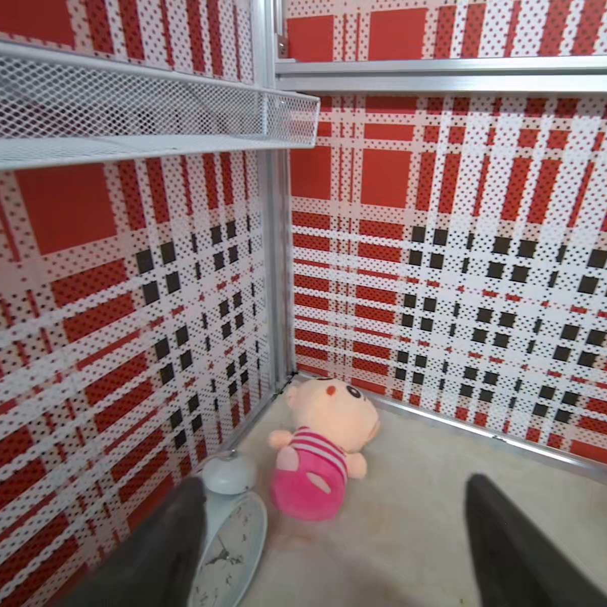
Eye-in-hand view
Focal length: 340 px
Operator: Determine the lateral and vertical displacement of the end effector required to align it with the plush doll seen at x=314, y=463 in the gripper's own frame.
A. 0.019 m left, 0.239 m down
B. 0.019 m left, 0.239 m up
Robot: A
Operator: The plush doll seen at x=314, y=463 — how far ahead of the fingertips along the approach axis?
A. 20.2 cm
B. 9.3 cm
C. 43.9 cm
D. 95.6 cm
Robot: A
